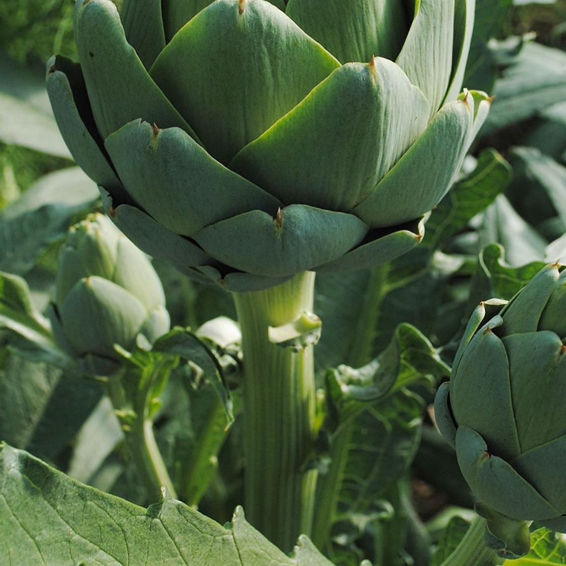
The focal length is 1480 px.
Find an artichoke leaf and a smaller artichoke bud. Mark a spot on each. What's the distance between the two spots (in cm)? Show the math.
Artichoke leaf: at (338, 138), depth ≈ 33.7 cm
Smaller artichoke bud: at (561, 401), depth ≈ 33.7 cm
Gap in the image plane ≈ 7.9 cm
Depth gap = 33.7 - 33.7 = 0.0 cm
Total distance = √(gap in the image plane² + depth gap²) = √(7.9² + 0.0²) = 7.9 cm
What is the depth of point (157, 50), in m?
0.35
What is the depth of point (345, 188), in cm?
34.6
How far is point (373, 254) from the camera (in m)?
0.36
